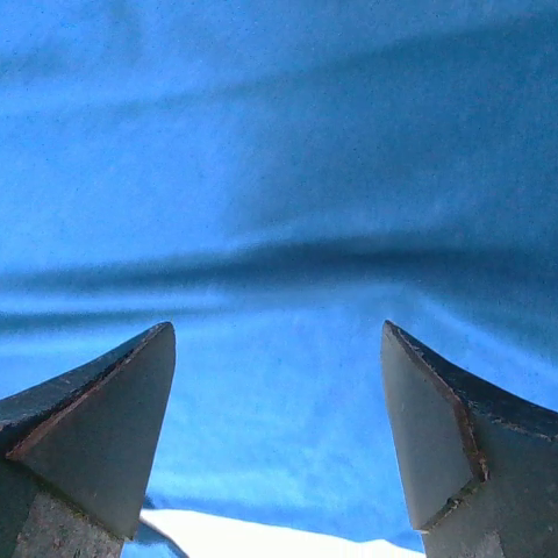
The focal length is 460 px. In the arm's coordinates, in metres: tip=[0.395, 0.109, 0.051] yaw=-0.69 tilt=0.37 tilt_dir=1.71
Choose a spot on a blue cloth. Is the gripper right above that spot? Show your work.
Blue cloth: at (278, 177)
Spot straight below the gripper: (304, 271)
Error right in the image ≈ -0.009 m
Error up in the image ≈ 0.038 m
Image right, in the arm's axes = (cos(yaw), sin(yaw)) = (cos(-0.69), sin(-0.69)) = (0.771, -0.637)
Image up, in the arm's axes = (-sin(yaw), cos(yaw)) = (0.637, 0.771)
Move = error right · image right + error up · image up = -0.009 · (0.771, -0.637) + 0.038 · (0.637, 0.771) = (0.017, 0.035) m
New position = tip + move = (0.395, 0.109) + (0.017, 0.035) = (0.412, 0.144) m
Length of the move = √(0.017² + 0.035²) = 0.039 m
Lined up (within 0.02 m)? 0.039 ≥ 0.02, so no
